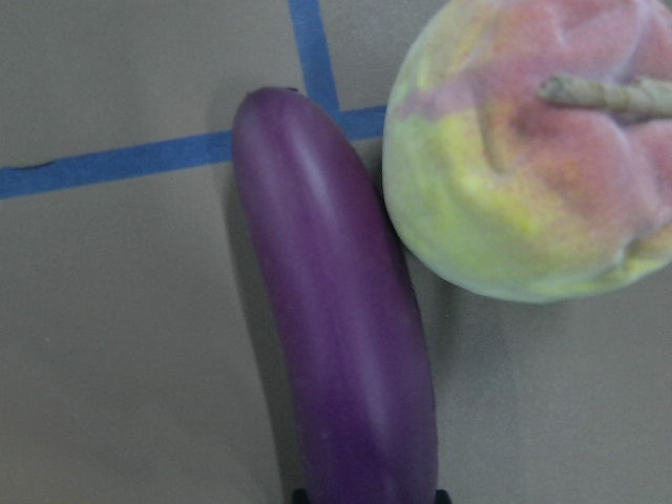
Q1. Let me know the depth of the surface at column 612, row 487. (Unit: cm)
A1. 16.7 cm

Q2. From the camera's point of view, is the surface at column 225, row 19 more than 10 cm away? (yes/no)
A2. Yes

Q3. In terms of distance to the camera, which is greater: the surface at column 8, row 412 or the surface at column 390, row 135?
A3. The surface at column 8, row 412

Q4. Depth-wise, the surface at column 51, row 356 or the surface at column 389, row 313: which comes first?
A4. The surface at column 389, row 313

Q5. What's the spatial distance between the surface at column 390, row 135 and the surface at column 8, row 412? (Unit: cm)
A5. 14.8 cm

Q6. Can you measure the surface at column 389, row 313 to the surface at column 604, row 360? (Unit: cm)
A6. 8.9 cm

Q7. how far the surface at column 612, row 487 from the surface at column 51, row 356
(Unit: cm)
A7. 19.3 cm

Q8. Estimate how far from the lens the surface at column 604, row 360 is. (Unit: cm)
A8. 16.6 cm

